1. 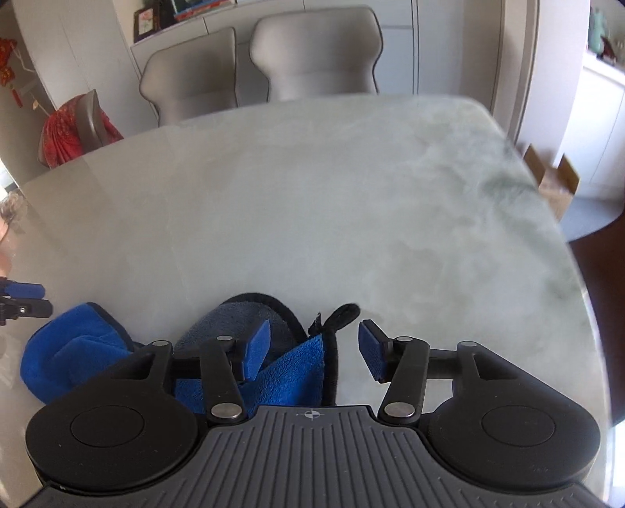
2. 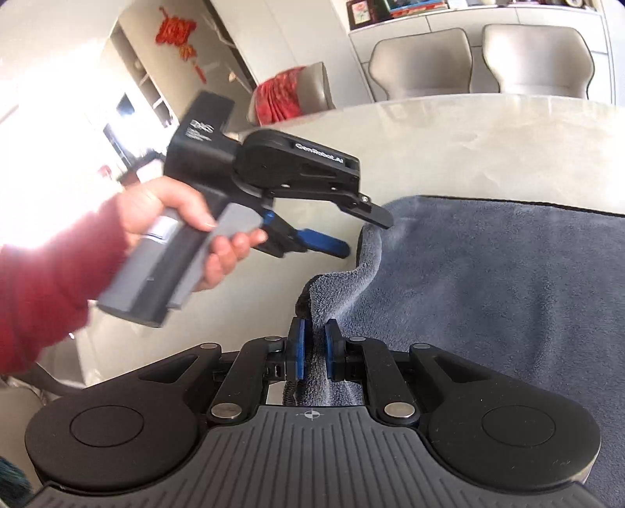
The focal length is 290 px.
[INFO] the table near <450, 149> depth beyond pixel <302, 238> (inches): 4.0
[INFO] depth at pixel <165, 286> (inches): 6.7
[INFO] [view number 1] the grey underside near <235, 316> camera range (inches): 7.9
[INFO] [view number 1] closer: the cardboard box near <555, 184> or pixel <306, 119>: pixel <306, 119>
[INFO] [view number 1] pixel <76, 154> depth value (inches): 34.7
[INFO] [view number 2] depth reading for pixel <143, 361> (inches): 13.1
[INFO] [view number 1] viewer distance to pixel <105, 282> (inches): 11.6
